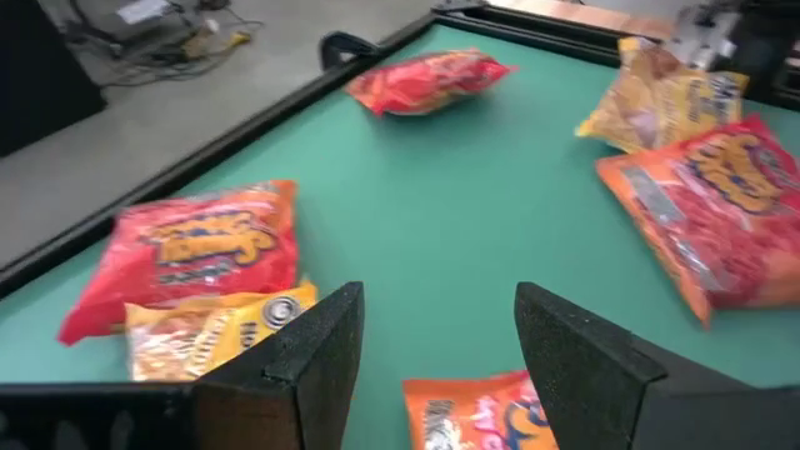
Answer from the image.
What planar move lines the claw up with the red-orange packet seen at 481,413, no forward motion?
Right by 2.7 cm and down by 9.3 cm
How far ahead, along the approach direction, is the red-orange packet seen at 481,413 from the gripper fingers?
5.5 cm
